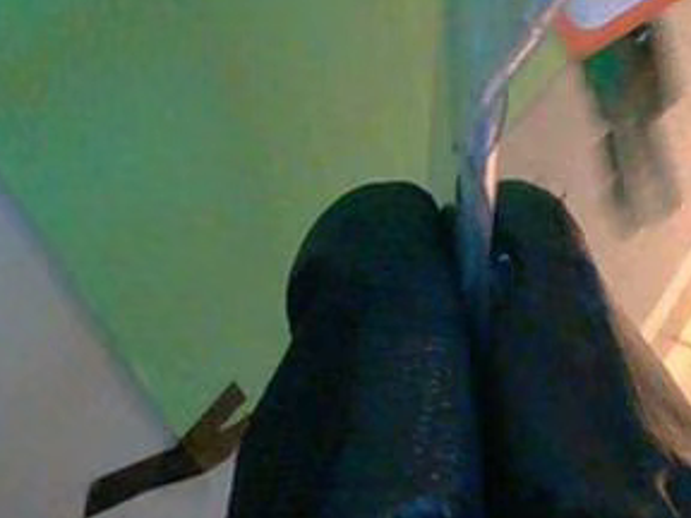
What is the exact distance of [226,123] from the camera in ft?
1.048

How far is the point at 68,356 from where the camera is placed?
0.313m

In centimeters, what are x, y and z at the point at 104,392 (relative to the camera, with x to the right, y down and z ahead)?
(-8.0, 4.4, 33.5)

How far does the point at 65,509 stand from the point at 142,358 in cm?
5.8

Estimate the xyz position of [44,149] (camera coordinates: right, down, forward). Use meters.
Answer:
(-0.082, -0.030, 0.267)

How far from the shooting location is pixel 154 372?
35.3 cm

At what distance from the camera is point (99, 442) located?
13.61 inches

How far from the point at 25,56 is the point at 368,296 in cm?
19.9

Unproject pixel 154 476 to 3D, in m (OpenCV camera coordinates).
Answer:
(-0.072, 0.081, 0.382)

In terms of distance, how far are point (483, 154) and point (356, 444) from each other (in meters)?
0.027

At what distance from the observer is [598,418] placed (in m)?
0.066

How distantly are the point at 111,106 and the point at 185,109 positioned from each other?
2.9 centimetres

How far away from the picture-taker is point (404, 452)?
6.3 centimetres

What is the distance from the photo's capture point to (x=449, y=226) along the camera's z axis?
0.085 m

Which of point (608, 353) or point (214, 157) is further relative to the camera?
point (214, 157)

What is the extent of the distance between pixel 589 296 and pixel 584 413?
0.013 metres

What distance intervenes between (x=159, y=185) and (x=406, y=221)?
23.5cm

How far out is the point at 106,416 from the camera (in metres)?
0.342

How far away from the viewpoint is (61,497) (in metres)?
0.343
